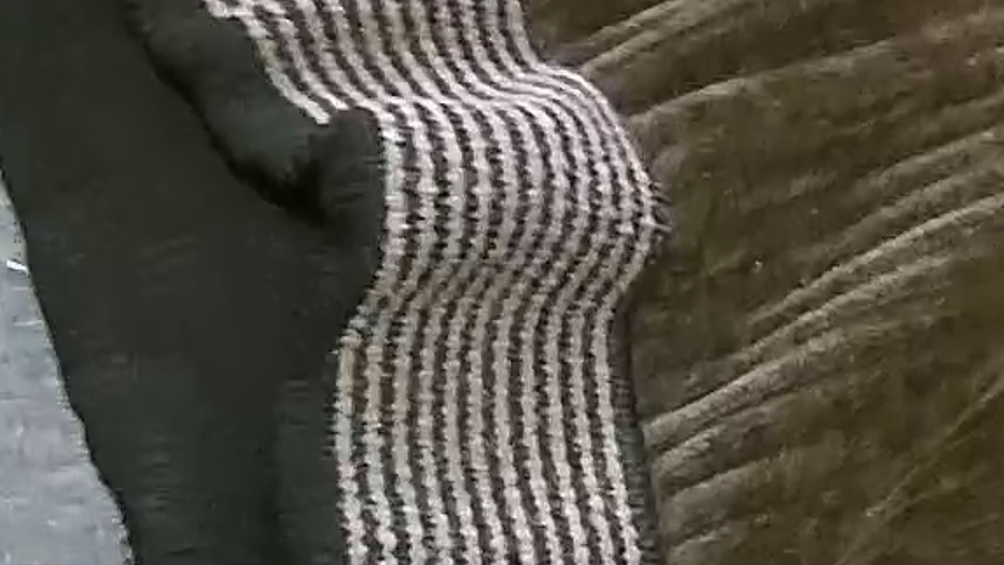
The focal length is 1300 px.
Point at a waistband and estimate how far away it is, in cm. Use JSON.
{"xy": [495, 511], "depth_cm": 14.6}
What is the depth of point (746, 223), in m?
0.167
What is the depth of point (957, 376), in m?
0.169
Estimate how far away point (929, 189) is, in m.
0.171
